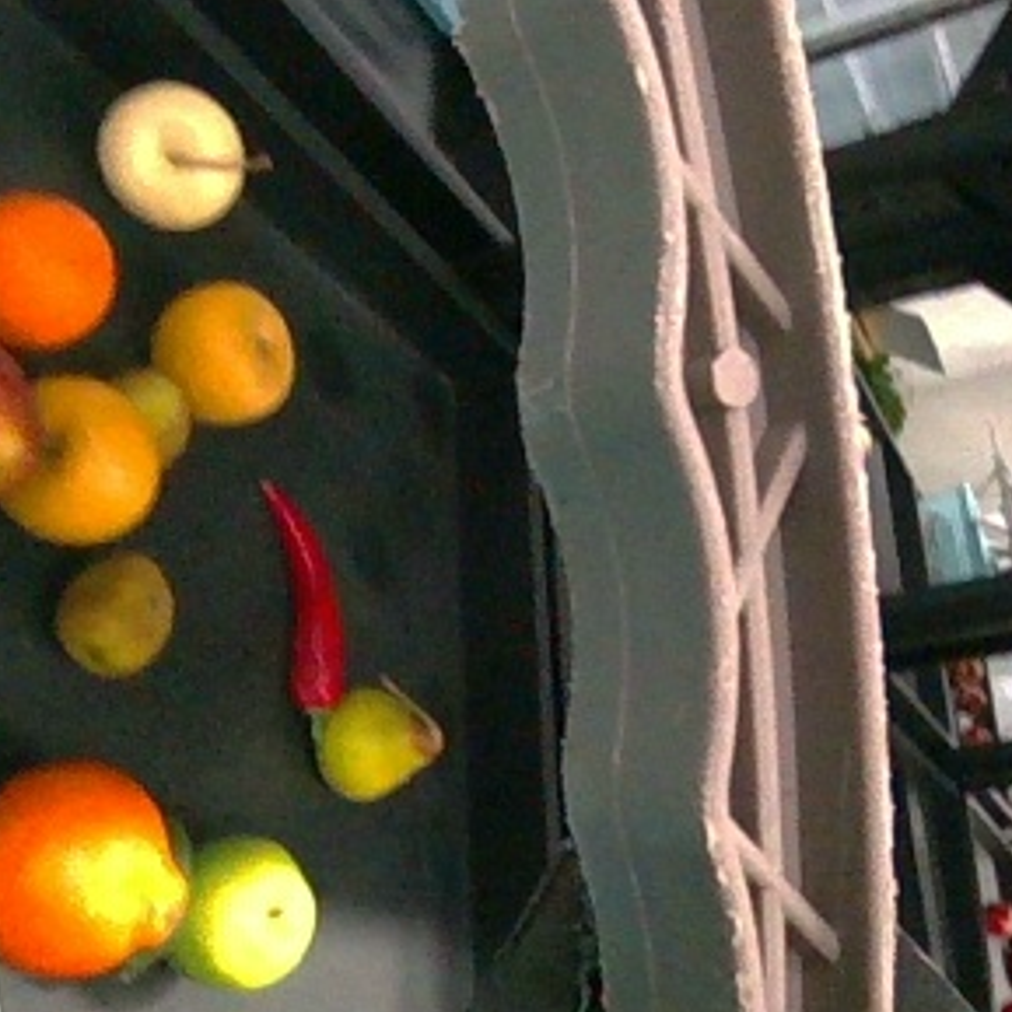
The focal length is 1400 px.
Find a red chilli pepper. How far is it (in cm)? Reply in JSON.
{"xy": [323, 649], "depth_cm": 88.8}
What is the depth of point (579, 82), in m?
0.072
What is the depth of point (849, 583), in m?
0.075
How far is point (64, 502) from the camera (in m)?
0.664
